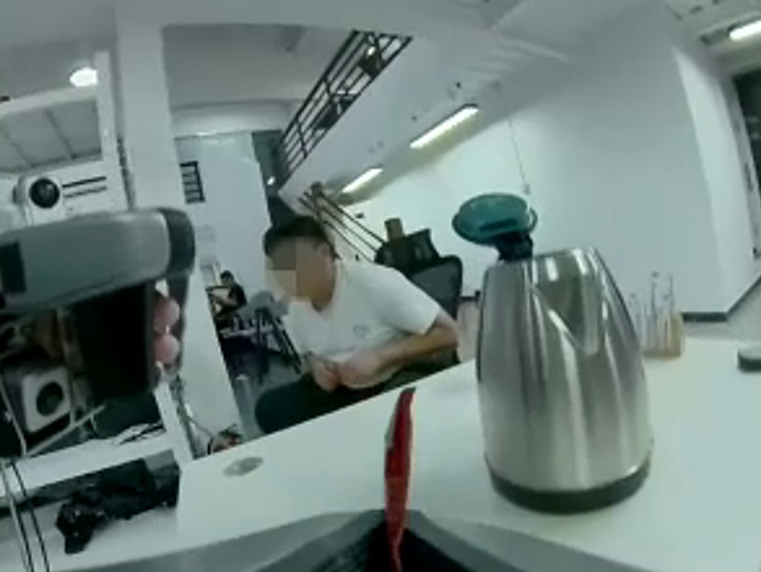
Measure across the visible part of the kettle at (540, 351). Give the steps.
Physical size: about 12.6 cm
Edge pixels: (480, 360), (637, 338)
Size in the image = sqrt((637 - 480)^2 + (360 - 338)^2) = 159 px
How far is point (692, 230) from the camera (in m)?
2.90
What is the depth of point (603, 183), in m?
3.47
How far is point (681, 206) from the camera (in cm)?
290.9
